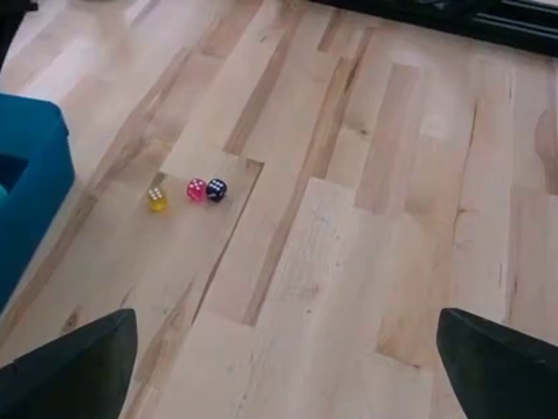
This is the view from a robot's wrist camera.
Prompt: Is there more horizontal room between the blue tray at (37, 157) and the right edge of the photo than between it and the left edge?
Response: yes

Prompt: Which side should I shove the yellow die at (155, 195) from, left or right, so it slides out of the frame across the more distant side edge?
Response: left

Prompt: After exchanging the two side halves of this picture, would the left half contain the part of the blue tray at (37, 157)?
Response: no

